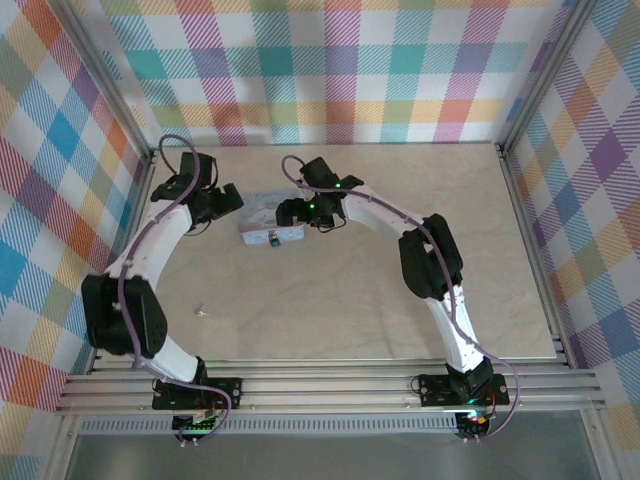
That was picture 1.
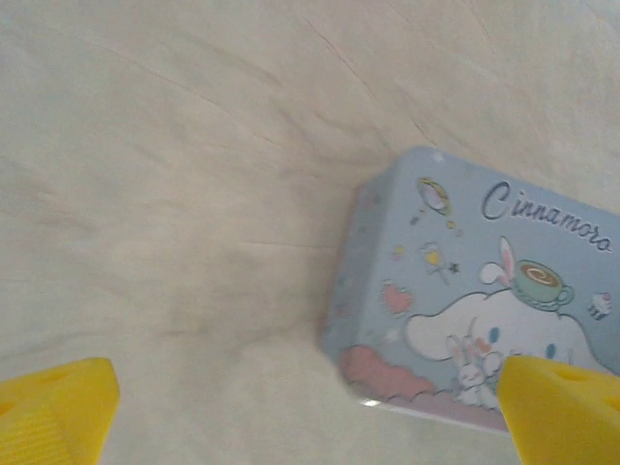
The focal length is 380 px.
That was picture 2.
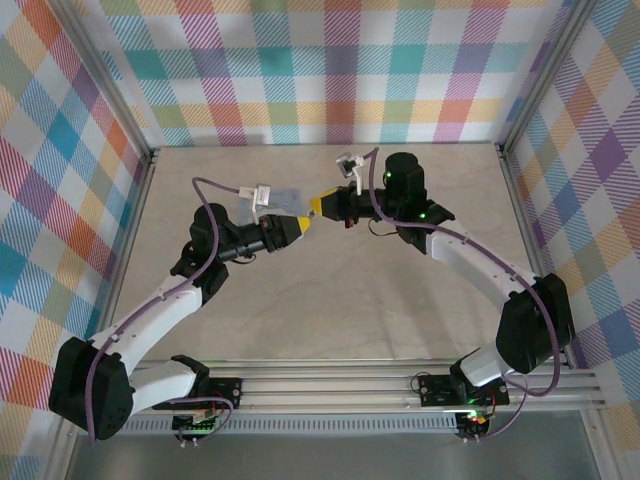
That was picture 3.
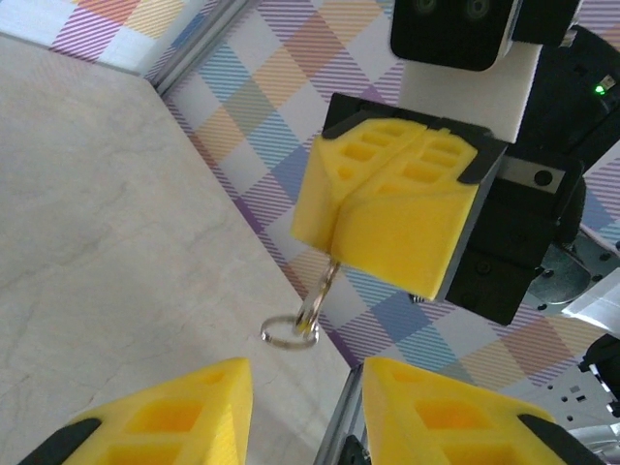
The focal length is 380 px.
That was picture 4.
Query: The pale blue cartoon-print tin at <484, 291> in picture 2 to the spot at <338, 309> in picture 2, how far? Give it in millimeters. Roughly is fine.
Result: It's about 79 mm.
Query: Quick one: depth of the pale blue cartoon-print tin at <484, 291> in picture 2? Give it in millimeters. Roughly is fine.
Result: About 192 mm.
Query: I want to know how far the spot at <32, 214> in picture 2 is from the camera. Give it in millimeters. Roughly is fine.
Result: Looks like 224 mm.
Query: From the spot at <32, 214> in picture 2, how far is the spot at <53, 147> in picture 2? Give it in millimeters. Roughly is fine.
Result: Just about 42 mm.
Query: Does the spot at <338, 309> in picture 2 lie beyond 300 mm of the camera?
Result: No.
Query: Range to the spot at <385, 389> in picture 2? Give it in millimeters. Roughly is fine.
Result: I'd estimate 178 mm.
